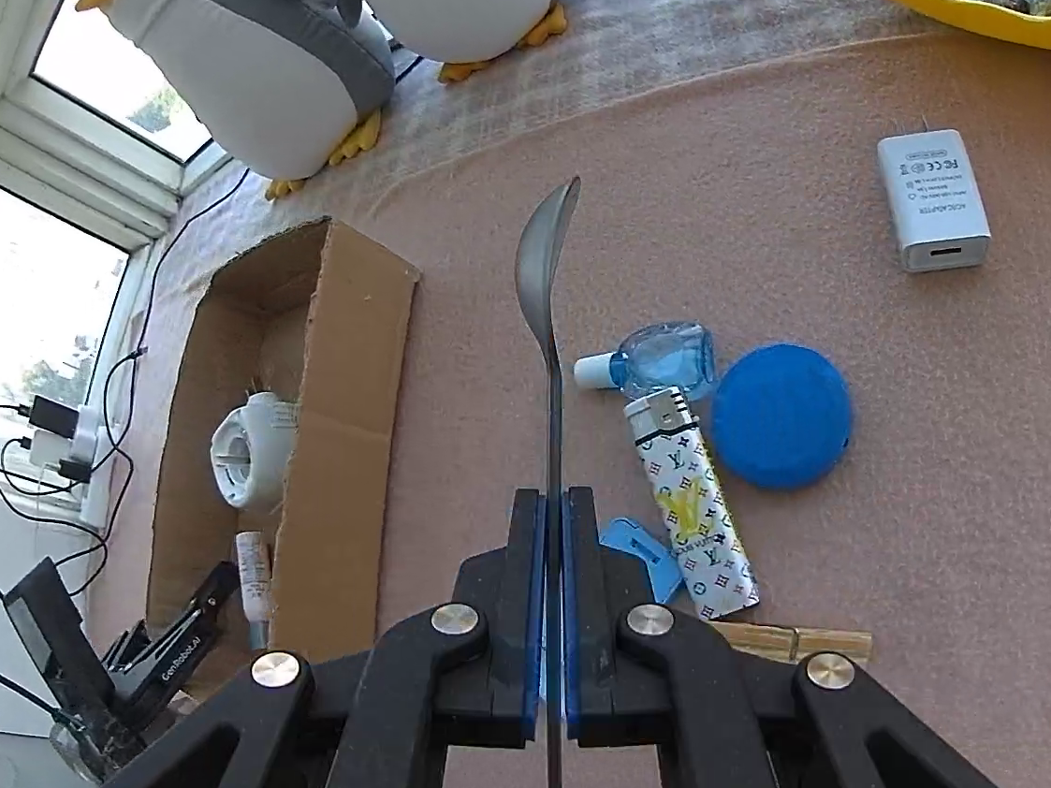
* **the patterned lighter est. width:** 2 cm.
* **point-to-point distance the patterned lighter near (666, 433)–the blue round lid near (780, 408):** 4 cm.
